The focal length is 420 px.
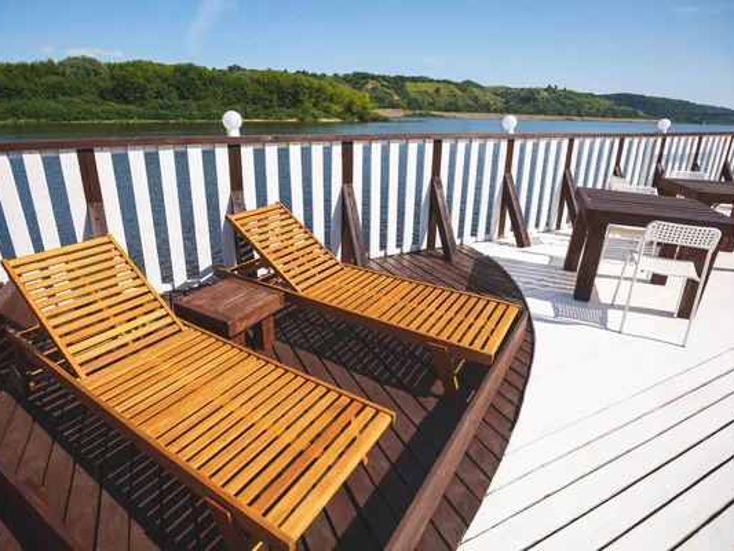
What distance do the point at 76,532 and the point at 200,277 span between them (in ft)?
8.60

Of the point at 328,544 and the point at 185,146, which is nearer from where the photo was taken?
the point at 328,544

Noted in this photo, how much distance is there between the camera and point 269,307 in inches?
114

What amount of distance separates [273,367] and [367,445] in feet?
2.66

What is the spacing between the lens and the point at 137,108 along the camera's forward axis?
38.3 metres

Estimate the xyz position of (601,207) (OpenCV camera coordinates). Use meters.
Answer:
(2.15, -0.63, 3.98)

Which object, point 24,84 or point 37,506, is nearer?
point 37,506

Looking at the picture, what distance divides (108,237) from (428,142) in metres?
3.49

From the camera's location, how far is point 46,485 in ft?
6.01

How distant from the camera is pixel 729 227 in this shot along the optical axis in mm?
3486

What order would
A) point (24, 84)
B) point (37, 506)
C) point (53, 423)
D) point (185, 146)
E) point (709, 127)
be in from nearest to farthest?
point (37, 506), point (53, 423), point (185, 146), point (24, 84), point (709, 127)

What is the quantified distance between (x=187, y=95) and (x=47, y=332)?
4984cm

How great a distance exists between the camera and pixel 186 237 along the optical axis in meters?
7.83

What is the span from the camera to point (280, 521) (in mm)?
1416

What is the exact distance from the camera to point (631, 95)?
61225 millimetres

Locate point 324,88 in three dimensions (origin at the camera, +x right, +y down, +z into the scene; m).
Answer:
(-5.21, -22.58, 50.99)

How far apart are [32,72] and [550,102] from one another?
54.0m

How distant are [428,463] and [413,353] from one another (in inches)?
42.8

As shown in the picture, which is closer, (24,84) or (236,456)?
(236,456)

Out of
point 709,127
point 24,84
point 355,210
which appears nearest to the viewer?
point 355,210

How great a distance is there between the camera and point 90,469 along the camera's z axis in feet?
6.36

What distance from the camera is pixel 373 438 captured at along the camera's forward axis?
1.82 m

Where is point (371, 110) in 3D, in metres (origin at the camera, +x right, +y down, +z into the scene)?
(0.47, -20.75, 53.37)
